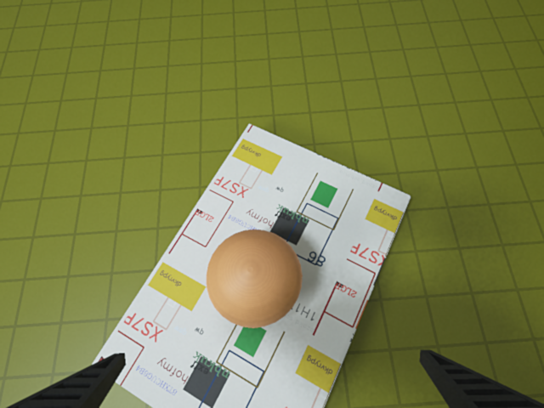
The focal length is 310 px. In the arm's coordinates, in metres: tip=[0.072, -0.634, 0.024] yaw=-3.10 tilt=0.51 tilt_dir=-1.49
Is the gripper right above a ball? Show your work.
Ball: pixel (253, 278)
Where the gripper would land: (275, 341)
Gap right in the image ≈ -0.010 m
Gap up in the image ≈ 0.033 m
Image right, in the arm's axes = (cos(yaw), sin(yaw)) = (cos(-3.10), sin(-3.10)) = (-0.999, -0.042)
Image up, in the arm's axes = (-sin(yaw), cos(yaw)) = (0.042, -0.999)
Move = gap right × image right + gap up × image up = -0.010 × (-0.999, -0.042) + 0.033 × (0.042, -0.999) = (0.011, -0.033) m
Goal = tip + move = (0.072, -0.634) + (0.011, -0.033) = (0.083, -0.667) m
Length of the move = √(0.011² + (-0.033)²) = 0.035 m
Lined up (within 0.02 m)? 0.035 ≥ 0.02, so no
